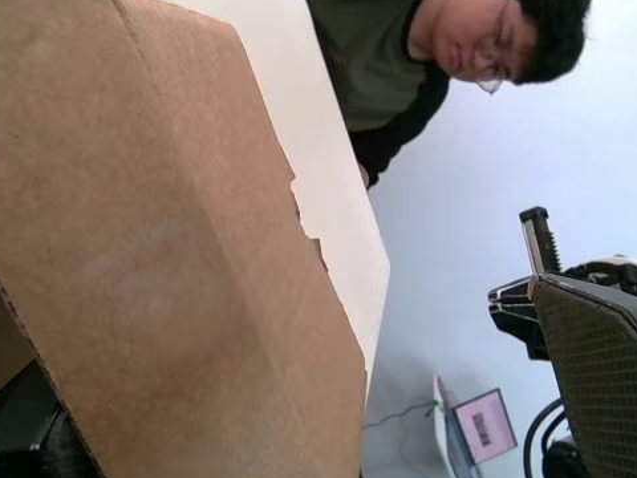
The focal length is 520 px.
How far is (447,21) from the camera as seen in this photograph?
943 mm

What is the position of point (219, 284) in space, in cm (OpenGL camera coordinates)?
(-1.6, -0.7, -8.3)

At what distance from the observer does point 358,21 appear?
95.1 cm

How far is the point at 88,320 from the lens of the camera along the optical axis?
6.1 centimetres

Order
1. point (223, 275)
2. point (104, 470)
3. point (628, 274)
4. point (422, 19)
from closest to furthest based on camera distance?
point (104, 470) → point (223, 275) → point (628, 274) → point (422, 19)

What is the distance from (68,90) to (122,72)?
0.01 meters

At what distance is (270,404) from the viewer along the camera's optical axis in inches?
3.56

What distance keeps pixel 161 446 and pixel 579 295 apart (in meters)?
0.07

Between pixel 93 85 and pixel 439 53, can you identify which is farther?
pixel 439 53

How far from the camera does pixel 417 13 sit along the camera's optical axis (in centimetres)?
95.6

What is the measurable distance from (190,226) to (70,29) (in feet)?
0.10

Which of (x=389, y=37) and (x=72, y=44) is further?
(x=389, y=37)

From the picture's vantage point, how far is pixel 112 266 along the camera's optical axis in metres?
0.07

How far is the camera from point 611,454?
0.08m

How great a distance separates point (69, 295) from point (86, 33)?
3.4cm

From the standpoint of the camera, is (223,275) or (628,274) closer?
(223,275)

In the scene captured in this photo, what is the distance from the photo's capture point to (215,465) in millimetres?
74

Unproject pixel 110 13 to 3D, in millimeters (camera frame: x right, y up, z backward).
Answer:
(-29, 31, -71)

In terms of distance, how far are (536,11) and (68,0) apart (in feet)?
3.26

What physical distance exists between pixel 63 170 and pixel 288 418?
0.06 metres

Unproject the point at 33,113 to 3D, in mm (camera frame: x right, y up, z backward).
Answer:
(-33, 15, -59)

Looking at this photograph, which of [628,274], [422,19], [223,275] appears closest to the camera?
[223,275]

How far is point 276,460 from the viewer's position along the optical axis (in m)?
0.09
